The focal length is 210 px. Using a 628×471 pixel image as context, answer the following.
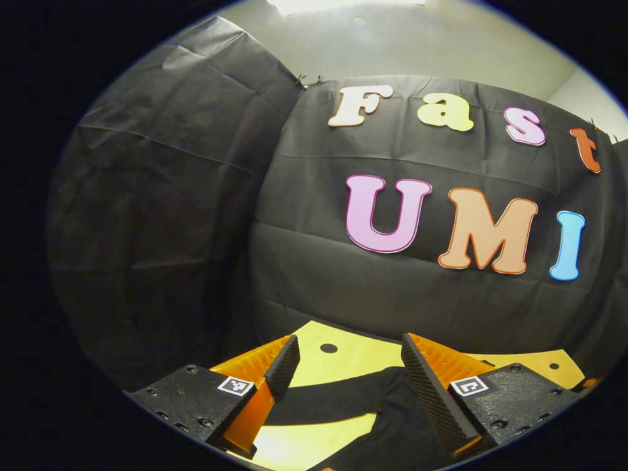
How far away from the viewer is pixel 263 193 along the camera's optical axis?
3.052 ft

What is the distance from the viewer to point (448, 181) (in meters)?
0.551

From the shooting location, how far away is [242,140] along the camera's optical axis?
2.467 feet

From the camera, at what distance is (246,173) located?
828mm

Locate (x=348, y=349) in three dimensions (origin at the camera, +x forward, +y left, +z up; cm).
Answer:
(51.2, -8.4, -37.7)

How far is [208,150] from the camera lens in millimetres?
615

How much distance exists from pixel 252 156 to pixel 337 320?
850 mm

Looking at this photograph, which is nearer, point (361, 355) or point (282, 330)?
point (361, 355)

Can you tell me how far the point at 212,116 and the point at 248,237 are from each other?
61.2cm

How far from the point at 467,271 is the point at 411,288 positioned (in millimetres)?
198

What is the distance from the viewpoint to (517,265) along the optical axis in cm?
40.9

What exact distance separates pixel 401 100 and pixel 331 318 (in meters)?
1.078

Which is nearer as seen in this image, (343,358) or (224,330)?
(343,358)

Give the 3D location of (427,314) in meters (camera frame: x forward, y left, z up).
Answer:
(0.572, -0.369, -0.309)

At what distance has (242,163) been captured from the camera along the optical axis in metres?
0.793

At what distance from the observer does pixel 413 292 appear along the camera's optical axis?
1.954 feet

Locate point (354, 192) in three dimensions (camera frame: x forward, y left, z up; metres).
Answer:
(0.745, -0.146, 0.182)

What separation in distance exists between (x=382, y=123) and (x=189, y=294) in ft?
3.449

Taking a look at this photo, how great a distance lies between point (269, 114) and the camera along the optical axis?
0.842 metres

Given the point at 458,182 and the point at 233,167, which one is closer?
the point at 458,182

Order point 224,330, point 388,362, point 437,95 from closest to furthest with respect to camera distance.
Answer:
1. point 388,362
2. point 437,95
3. point 224,330

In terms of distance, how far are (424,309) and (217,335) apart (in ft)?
2.773

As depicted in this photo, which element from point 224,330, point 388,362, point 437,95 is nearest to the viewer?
point 388,362
